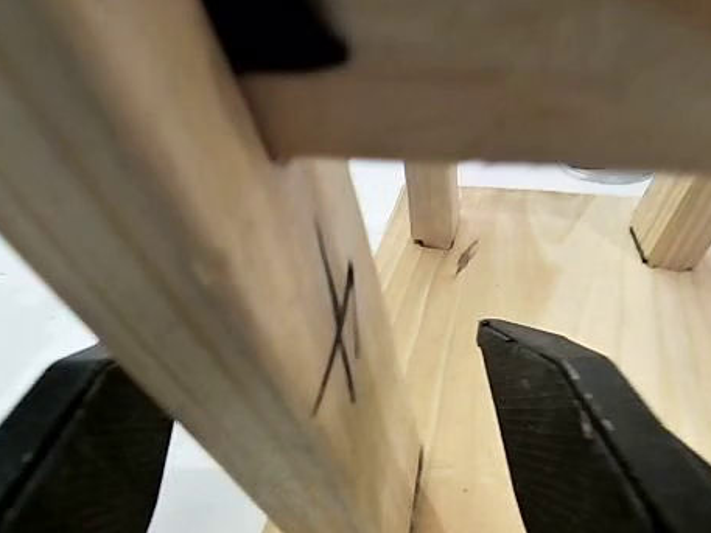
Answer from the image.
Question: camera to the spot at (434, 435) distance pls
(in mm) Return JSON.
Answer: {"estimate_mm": 133}

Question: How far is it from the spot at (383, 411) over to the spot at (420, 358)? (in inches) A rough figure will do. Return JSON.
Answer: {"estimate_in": 3}

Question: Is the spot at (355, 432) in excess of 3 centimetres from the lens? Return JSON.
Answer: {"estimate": true}

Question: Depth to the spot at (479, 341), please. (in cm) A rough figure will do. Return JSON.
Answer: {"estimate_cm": 10}

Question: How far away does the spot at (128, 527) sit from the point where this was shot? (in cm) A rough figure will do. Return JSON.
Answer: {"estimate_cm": 7}

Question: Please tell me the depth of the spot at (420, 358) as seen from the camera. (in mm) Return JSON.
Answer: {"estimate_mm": 162}

